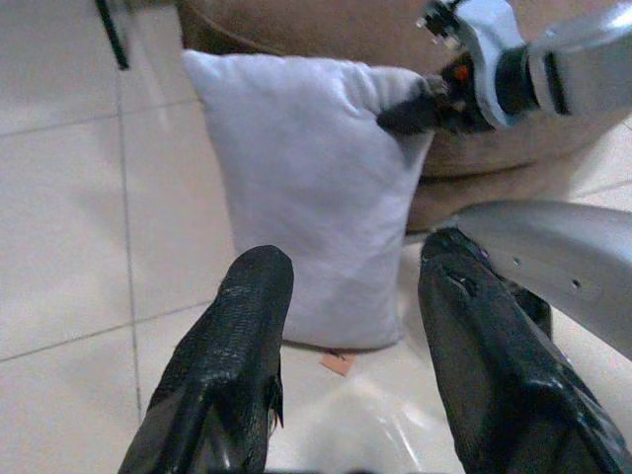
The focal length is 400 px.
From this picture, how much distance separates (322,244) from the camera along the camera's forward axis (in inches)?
17.94

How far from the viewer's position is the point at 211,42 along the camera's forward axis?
0.51 metres

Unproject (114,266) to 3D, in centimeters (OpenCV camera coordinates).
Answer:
(-36.2, 5.1, 69.5)

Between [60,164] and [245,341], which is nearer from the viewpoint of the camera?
[245,341]

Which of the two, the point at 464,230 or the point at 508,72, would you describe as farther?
the point at 464,230

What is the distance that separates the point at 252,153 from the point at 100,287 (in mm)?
426

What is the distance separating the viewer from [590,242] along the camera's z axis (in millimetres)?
292

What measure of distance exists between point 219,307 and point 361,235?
386 millimetres

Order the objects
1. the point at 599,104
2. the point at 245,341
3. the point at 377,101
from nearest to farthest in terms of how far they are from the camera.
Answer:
the point at 245,341 < the point at 599,104 < the point at 377,101

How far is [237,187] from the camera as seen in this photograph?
1.475 ft

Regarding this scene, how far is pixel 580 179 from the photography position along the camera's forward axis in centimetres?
86.4

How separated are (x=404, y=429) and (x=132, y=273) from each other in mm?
501

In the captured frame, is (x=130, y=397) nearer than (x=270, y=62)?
No

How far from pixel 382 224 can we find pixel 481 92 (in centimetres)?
18.7

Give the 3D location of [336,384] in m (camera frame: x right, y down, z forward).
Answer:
(0.019, 0.218, 0.593)

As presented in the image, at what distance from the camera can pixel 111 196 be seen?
2.566 feet

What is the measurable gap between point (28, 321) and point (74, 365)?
0.12 meters

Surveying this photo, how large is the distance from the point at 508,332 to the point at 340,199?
0.36 metres

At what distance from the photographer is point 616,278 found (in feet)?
0.90

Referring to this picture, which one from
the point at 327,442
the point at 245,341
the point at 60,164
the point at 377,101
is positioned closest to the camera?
the point at 245,341

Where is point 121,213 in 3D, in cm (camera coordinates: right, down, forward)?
(-38.0, -4.3, 75.8)

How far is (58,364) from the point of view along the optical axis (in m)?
0.60

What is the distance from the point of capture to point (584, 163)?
0.89m
